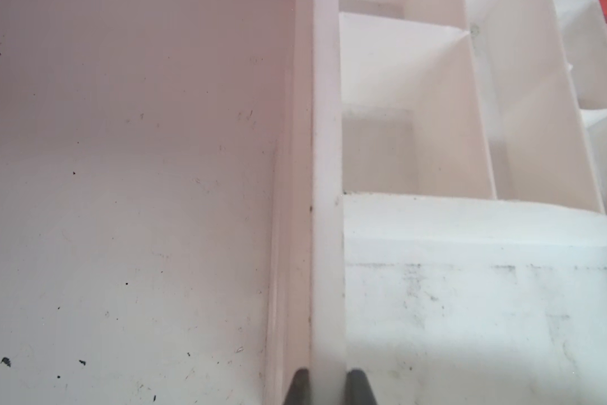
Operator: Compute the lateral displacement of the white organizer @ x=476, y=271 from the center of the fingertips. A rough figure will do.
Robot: right by 7 centimeters
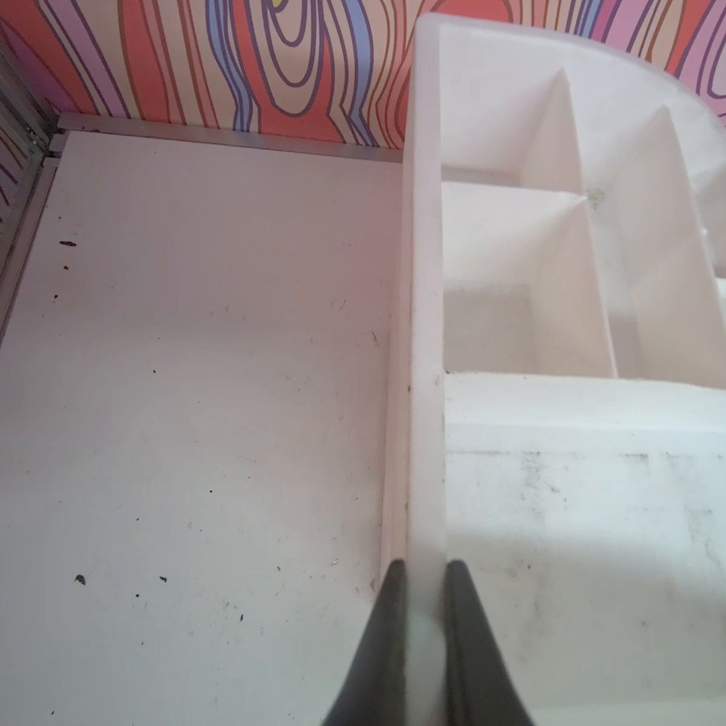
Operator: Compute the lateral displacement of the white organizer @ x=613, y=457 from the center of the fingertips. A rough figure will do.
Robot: right by 8 centimeters
